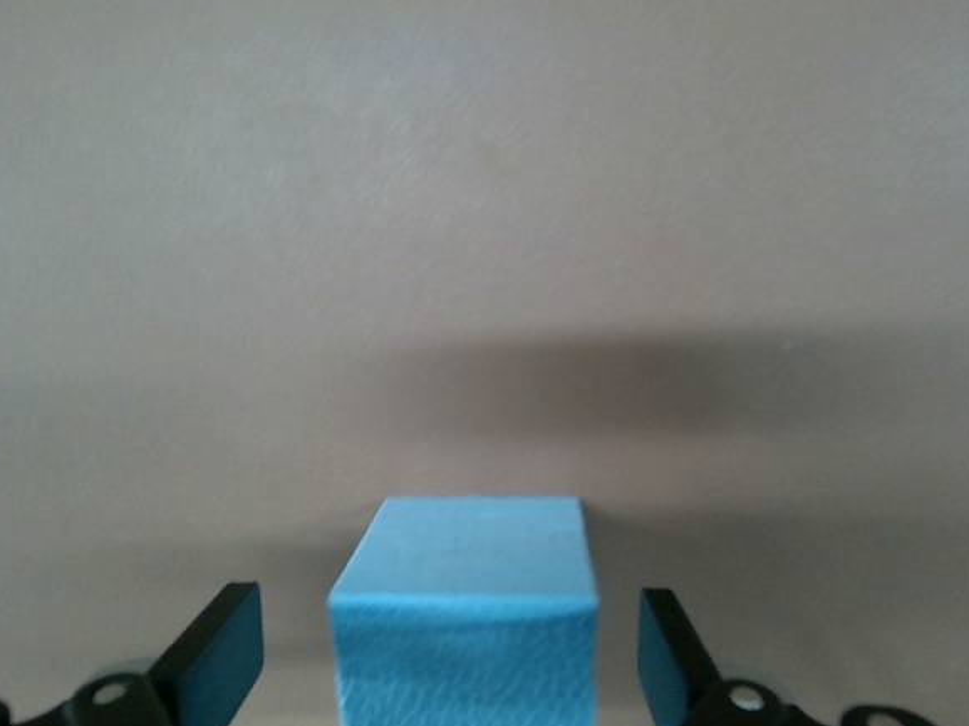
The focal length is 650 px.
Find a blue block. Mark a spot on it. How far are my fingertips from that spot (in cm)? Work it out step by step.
Where the fingertips would meet: pixel (456, 601), depth ≈ 16.4 cm
Blue block: pixel (463, 601), depth ≈ 13.7 cm
Forward = object depth − fingertip depth = 13.7 − 16.4 = -2.7 cm
Right of the fingertips ≈ 0.3 cm
Down from the fingertips ≈ -1.0 cm
Straight-line distance = √(forward² + right² + down²) = √((-2.7)² + 0.3² + (-1.0)²) = 2.9 cm
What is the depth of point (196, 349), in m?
0.196
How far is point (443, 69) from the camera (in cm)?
18.1
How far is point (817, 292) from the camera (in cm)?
18.6
